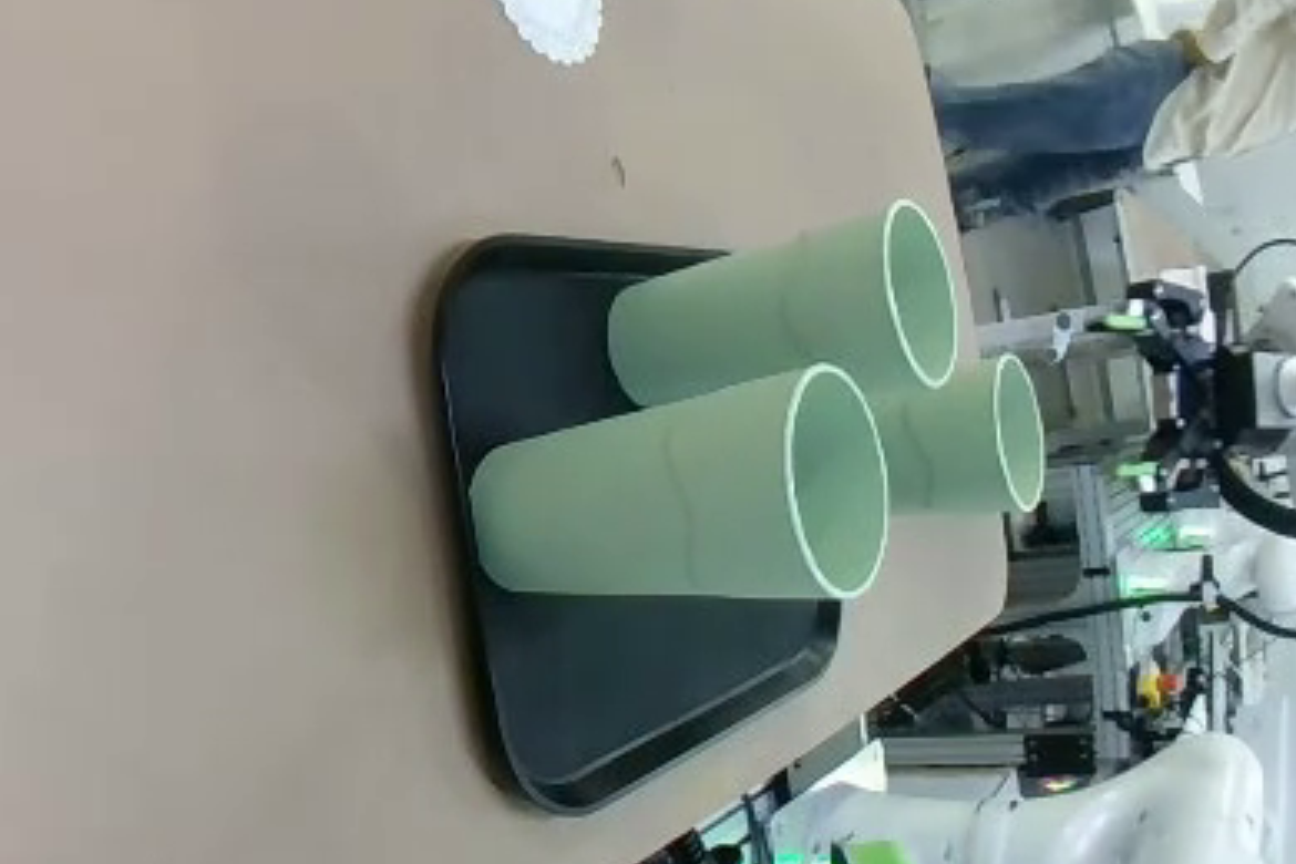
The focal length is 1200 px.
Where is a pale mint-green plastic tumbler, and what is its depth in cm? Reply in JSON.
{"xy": [742, 490], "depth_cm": 40.9}
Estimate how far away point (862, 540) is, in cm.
45.8
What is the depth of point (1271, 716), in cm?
215.1
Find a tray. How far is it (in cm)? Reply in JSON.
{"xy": [603, 689], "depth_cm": 56.8}
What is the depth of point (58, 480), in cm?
36.7
